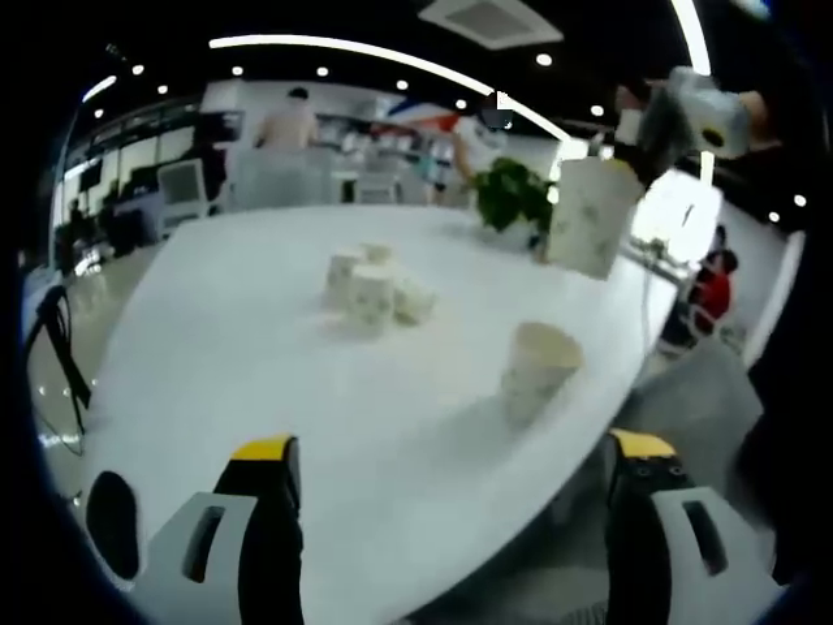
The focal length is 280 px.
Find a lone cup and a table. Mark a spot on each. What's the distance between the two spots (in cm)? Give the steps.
Lone cup: at (536, 369), depth ≈ 22.1 cm
Table: at (260, 391), depth ≈ 23.0 cm
Offset across the image ≈ 26.5 cm
Depth offset = 23.0 - 22.1 = 0.9 cm
Straight-line distance = √(offset across the image² + depth offset²) = √(26.5² + 0.9²) = 26.5 cm
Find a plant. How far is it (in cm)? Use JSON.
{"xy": [510, 195], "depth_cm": 76.7}
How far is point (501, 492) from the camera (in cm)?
19.9
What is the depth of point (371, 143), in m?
4.12
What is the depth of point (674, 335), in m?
2.23
